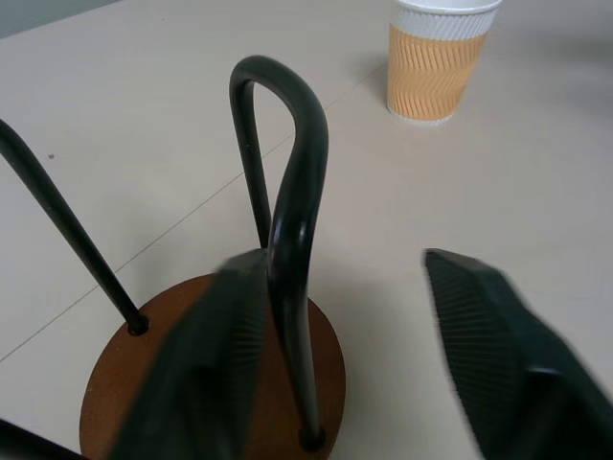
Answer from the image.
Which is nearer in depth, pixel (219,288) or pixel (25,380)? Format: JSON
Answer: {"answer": "pixel (219,288)"}
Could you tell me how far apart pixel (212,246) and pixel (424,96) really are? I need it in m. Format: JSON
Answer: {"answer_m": 0.188}
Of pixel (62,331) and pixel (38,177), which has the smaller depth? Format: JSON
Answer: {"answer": "pixel (38,177)"}
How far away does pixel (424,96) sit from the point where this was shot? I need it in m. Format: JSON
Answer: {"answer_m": 0.278}
